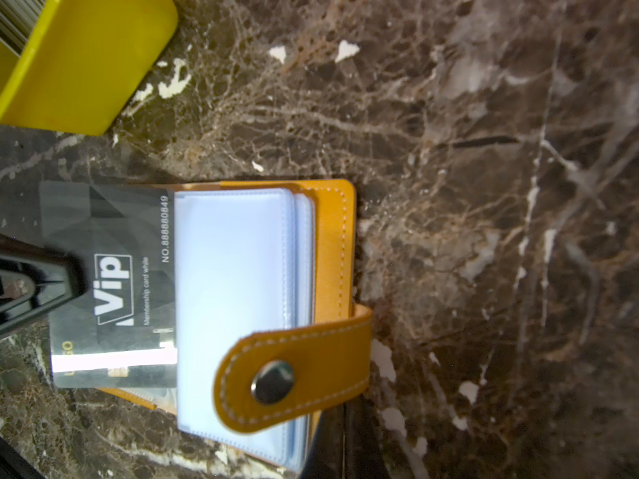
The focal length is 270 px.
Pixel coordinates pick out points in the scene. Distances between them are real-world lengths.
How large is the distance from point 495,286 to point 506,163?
0.110ft

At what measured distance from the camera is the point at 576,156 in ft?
0.21

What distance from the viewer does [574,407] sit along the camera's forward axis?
0.216 feet

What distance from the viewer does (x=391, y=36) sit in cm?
8.7

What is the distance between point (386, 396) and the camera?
90 millimetres

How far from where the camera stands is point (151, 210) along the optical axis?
0.12 meters

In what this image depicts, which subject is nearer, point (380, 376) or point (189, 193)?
point (380, 376)

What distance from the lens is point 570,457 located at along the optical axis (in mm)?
66

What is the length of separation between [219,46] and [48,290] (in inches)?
4.67

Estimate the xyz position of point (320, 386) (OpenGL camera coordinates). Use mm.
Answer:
(1, -35, -67)

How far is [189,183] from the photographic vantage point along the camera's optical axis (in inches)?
5.13

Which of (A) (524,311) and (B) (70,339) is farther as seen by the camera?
(B) (70,339)

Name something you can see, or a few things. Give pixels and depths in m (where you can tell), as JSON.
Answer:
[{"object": "card holder", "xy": [331, 248], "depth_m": 0.092}, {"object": "top clear sleeve", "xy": [231, 290]}]

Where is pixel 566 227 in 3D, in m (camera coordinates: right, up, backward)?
(0.067, 0.003, -0.066)

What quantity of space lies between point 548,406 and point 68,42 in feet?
0.64

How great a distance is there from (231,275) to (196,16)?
0.11 m

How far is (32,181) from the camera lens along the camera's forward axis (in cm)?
19.6

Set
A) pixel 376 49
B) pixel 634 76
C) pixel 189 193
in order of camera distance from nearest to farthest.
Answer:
pixel 634 76
pixel 376 49
pixel 189 193
